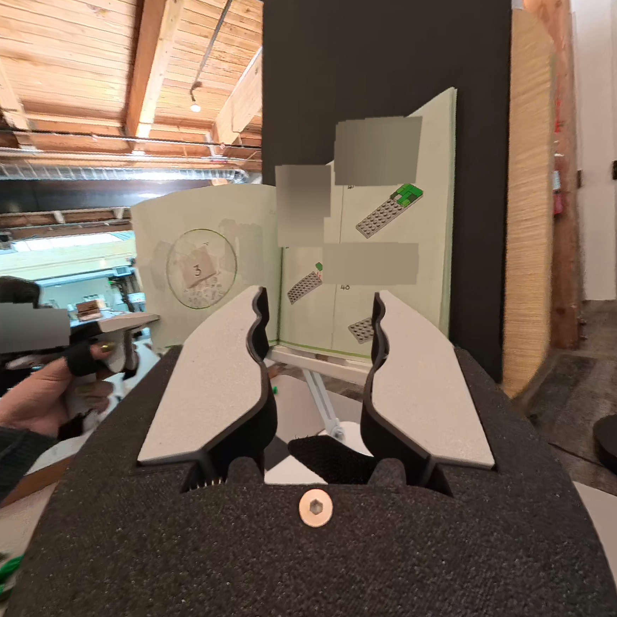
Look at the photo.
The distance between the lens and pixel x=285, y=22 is thirty-three centimetres.
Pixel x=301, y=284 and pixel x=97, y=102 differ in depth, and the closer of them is pixel x=301, y=284.
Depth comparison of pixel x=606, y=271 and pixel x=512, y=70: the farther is pixel x=606, y=271.
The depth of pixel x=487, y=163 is sixteen centimetres.
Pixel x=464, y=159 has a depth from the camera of seventeen centimetres.
